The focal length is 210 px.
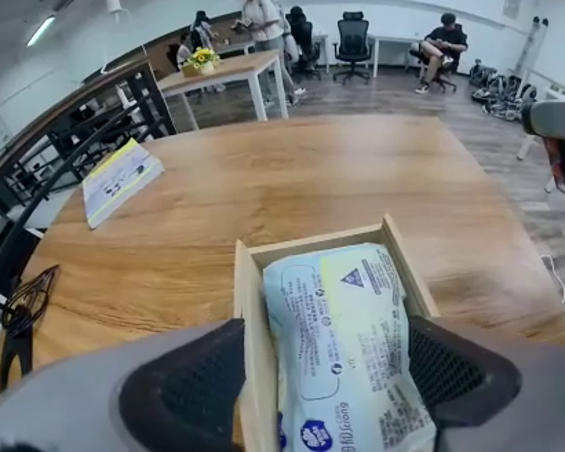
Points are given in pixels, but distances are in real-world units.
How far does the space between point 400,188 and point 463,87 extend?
4593 millimetres

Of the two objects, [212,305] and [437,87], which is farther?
[437,87]

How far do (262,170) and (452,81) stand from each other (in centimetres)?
490.0

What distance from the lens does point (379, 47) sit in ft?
10.036

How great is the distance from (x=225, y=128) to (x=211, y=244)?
0.351 metres

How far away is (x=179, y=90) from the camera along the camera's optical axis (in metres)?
1.299

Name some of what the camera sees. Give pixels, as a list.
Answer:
- wooden container (248, 336)

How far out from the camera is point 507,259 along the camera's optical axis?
0.535 ft

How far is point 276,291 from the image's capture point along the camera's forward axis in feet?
0.463

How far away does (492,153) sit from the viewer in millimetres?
1329

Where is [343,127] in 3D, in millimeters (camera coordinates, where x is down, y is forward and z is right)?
(-212, 404, 125)

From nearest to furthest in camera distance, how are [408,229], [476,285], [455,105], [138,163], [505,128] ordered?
[476,285]
[408,229]
[138,163]
[505,128]
[455,105]

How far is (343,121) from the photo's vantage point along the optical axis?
16.55 inches

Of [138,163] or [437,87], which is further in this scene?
[437,87]

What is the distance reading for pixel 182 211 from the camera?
325mm

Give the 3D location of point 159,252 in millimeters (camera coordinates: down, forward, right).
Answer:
(38, 283, -174)

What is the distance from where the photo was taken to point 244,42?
3.263m

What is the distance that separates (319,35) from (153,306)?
4446mm
